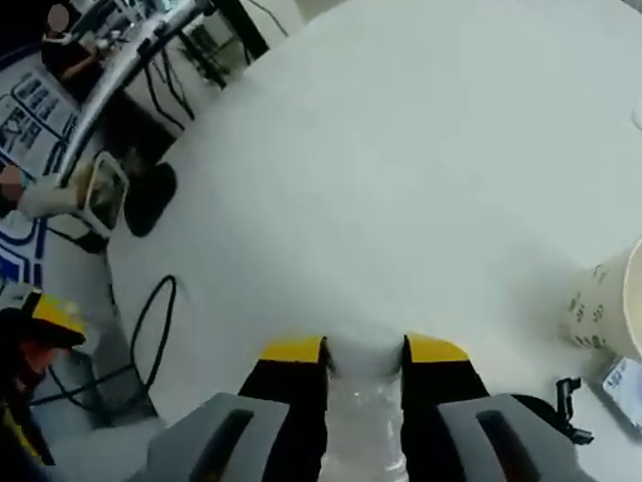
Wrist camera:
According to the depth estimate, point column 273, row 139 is 9.6 inches from the camera.
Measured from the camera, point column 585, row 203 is 4.7 inches away.
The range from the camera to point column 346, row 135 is 8.4 inches.
